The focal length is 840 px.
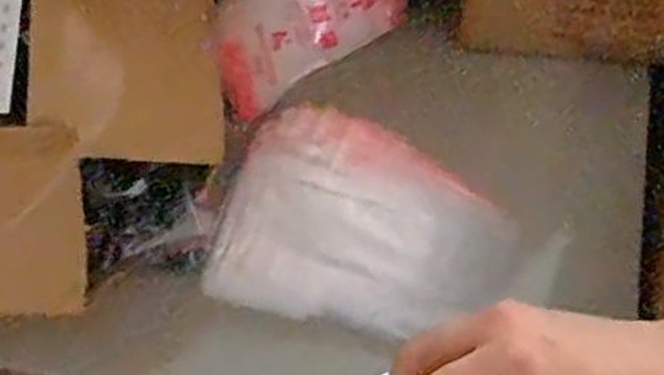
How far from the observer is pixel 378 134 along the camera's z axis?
2.072 ft

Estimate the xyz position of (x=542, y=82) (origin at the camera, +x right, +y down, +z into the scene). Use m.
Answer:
(0.163, -0.081, 0.639)

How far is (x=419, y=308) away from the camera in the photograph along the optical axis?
23.18 inches

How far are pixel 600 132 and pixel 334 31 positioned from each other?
222 mm

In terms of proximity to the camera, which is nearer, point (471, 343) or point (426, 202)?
point (471, 343)

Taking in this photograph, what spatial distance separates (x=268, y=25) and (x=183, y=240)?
0.596 ft

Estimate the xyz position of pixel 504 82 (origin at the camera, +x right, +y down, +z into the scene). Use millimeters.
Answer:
(136, -83, 651)

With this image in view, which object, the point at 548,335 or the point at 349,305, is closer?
the point at 548,335

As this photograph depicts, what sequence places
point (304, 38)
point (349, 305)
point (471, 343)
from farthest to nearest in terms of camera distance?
point (304, 38)
point (349, 305)
point (471, 343)

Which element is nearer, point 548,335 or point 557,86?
point 548,335

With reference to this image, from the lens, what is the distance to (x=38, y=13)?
0.522 m

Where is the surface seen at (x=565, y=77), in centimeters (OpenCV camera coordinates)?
(17.8, -8.4, 63.0)

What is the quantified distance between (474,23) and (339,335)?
0.258m

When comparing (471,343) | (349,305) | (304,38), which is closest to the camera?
(471,343)

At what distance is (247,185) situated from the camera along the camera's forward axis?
24.29 inches

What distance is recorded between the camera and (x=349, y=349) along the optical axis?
59.0 cm

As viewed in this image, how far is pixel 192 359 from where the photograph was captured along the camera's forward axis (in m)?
0.594

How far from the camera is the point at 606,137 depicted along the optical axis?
2.085 ft

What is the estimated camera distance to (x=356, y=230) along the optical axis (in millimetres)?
595

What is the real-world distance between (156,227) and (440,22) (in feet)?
0.878

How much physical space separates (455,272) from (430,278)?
0.061ft

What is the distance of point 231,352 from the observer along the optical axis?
23.47 inches

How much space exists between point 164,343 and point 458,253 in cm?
21.6
